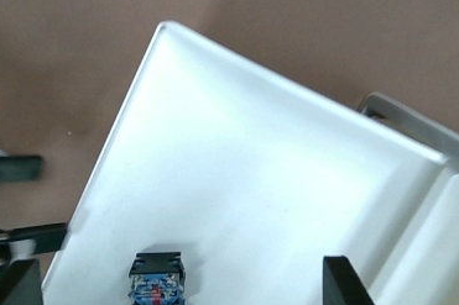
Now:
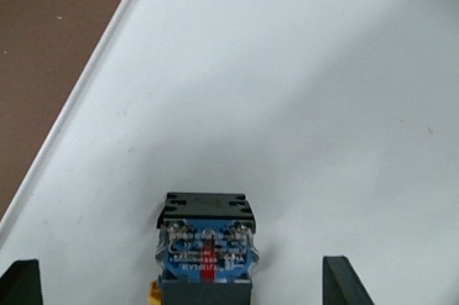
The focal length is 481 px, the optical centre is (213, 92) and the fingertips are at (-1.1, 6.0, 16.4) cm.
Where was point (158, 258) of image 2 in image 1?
[129, 295]
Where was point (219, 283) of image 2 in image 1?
out of view
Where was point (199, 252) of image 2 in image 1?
[150, 291]
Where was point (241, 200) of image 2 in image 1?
[177, 257]
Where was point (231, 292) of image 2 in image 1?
out of view
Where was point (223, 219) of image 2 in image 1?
[162, 273]
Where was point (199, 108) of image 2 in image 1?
[150, 207]
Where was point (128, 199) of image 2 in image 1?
[114, 259]
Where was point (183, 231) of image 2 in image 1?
[141, 280]
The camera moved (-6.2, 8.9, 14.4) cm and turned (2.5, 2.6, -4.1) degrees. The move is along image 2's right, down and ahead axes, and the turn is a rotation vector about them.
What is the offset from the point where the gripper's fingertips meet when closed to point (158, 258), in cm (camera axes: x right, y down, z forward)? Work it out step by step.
In image 1: (129, 295)
Lens distortion: small
With the camera's turn undone = (129, 295) rotated by (-2.5, -2.6, 4.1) degrees = (89, 315)
Shift in x = 89 - 158 = -69 px
Pixels from centre = 89 - 213 = -124 px
Depth = (focal length * move right - pixels from centre * move ahead) / shift = (481 * (-6.2) - (-124) * 14.4) / (-69) = (-2982.2 - (-1785.6)) / (-69) = -1196.6 / (-69) = 17.3 cm
Right of the camera = (x - centre x) * depth / focal length = (158 - 213) * 17.3 / 481 = -2.0 cm
Down from the camera = (y - centre y) * depth / focal length = (258 - 92) * 17.3 / 481 = 6.0 cm
From the fingertips = (right, down, depth) - fingertips = (-2.0, 6.0, 17.3) - (-1.1, 6.0, 16.4) = (-0.9, 0.0, 0.9) cm
Would the fingertips close on that exact spot? maybe
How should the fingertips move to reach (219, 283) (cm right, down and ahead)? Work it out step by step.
In image 1: out of view, so can't triangulate
Depth: about 17.1 cm
Right of the camera = (x - centre x) * depth / focal length = (219 - 213) * 17.1 / 481 = 0.2 cm
Down from the camera = (y - centre y) * depth / focal length = (283 - 92) * 17.1 / 481 = 6.8 cm
From the fingertips = (right, down, depth) - fingertips = (0.2, 6.8, 17.1) - (-1.1, 6.0, 16.4) = (1.3, 0.8, 0.7) cm
Would the fingertips close on that exact spot? maybe
